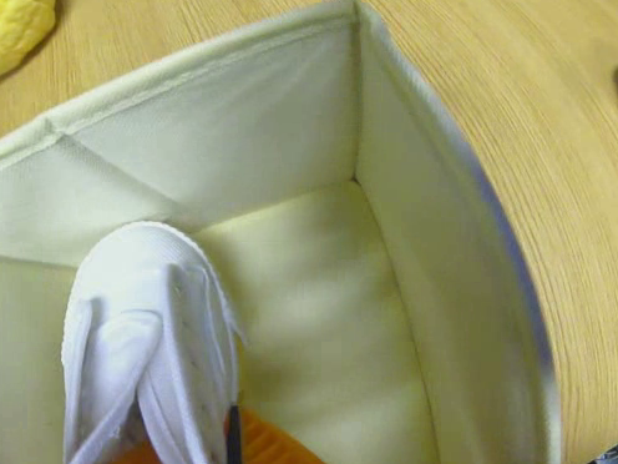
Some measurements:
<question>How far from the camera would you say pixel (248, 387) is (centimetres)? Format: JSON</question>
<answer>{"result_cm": 23.4}</answer>
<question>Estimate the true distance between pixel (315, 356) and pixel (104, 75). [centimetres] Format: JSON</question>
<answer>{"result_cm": 30.5}</answer>
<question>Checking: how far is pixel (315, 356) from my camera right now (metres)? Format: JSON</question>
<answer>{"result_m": 0.233}</answer>
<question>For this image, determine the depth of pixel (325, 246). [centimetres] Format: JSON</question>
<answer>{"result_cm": 24.0}</answer>
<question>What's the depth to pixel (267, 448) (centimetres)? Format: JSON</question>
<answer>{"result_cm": 10.8}</answer>
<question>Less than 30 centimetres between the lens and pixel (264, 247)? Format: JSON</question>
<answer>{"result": true}</answer>
